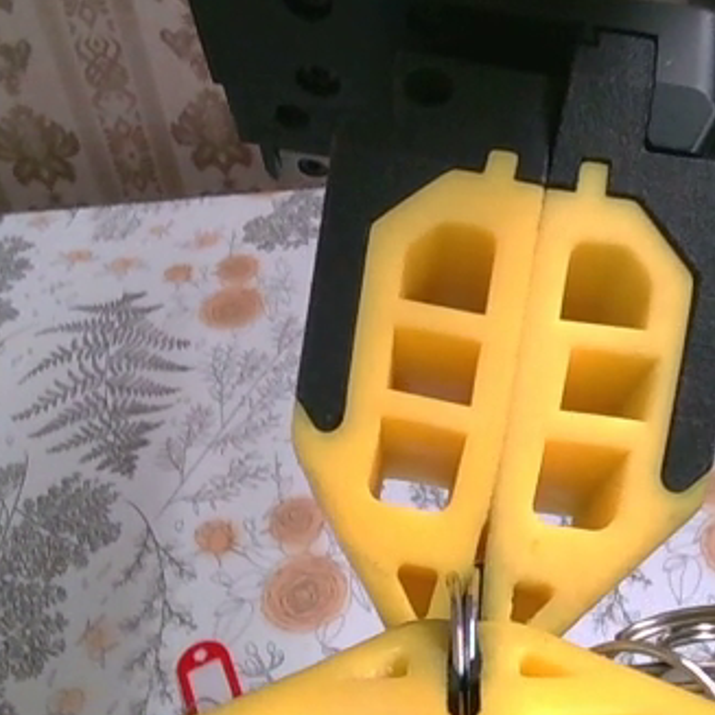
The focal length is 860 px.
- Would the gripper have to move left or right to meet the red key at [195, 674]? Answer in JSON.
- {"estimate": "left"}
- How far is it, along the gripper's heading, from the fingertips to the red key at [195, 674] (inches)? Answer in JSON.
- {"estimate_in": 7.5}
